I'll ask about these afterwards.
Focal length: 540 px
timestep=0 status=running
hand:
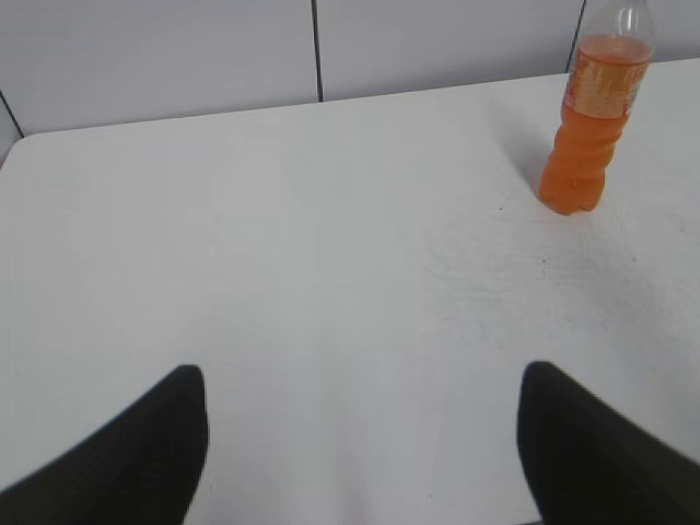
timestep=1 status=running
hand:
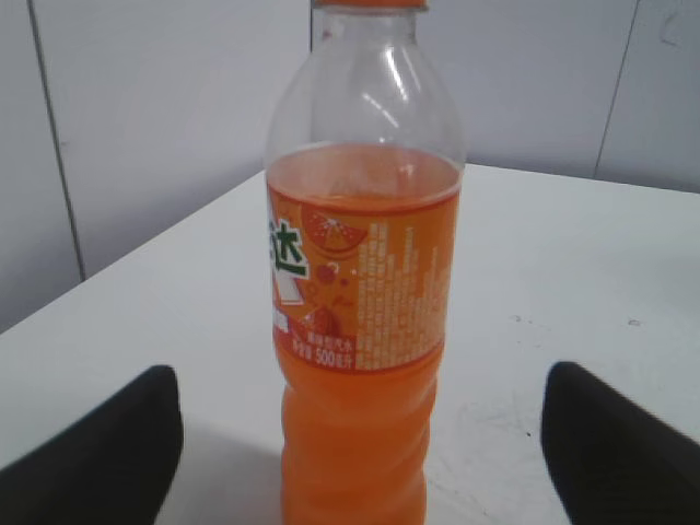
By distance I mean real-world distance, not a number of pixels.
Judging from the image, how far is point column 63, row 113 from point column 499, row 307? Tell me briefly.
Roughly 33.9 cm.
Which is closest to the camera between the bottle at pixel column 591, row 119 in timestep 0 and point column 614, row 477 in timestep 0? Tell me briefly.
The closer one is point column 614, row 477 in timestep 0.
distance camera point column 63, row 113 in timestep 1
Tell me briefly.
Around 38.6 cm.
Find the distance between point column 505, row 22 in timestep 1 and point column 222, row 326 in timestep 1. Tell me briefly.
My estimate is 54.2 cm.
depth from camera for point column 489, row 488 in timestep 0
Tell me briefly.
That's 35.1 cm.
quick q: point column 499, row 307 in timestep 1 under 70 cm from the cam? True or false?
true
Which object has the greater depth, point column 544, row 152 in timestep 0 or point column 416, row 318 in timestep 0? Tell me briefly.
I think point column 544, row 152 in timestep 0.
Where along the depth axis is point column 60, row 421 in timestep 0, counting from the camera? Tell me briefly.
About 39.6 cm from the camera.
